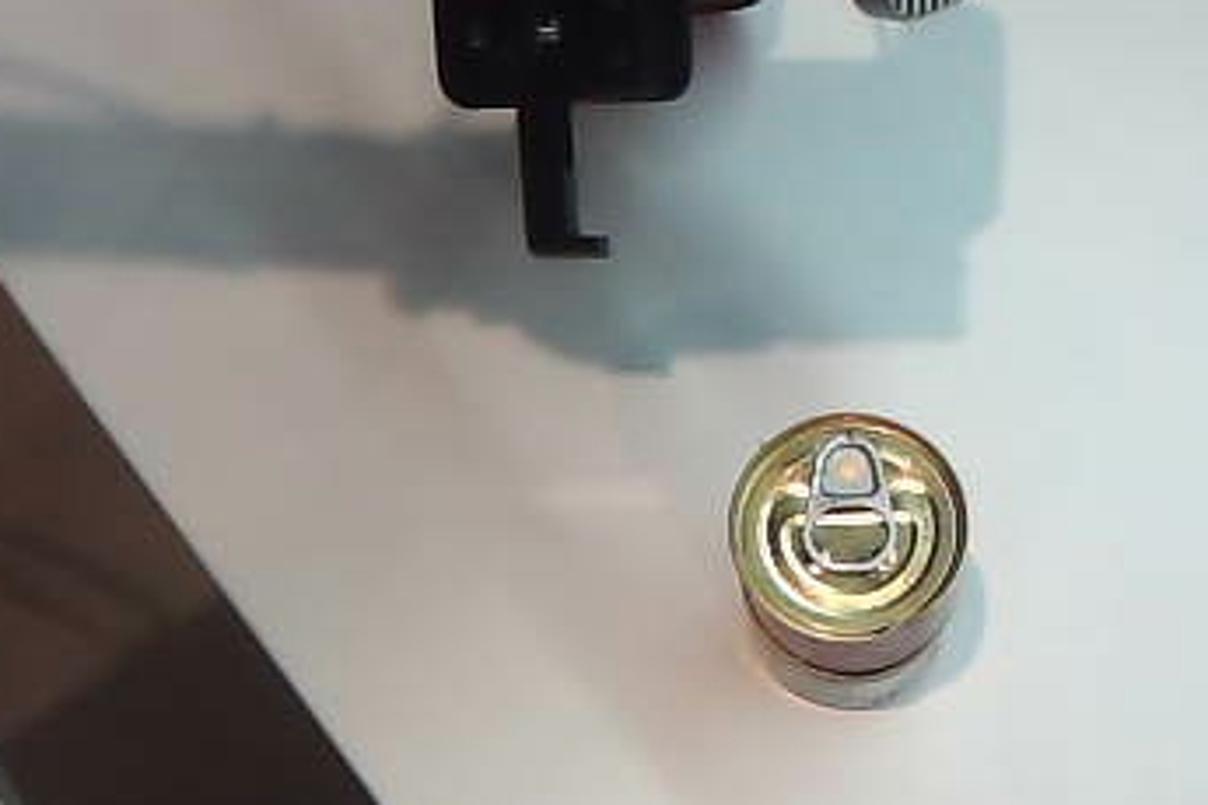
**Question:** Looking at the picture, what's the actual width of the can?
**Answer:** 51 mm.

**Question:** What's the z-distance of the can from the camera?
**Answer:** 359 mm.

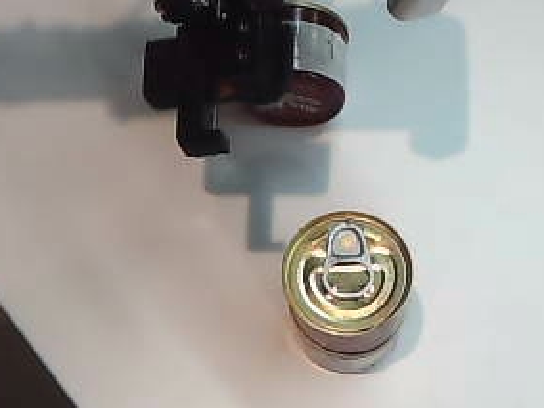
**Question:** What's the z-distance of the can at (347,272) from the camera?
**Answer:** 358 mm.

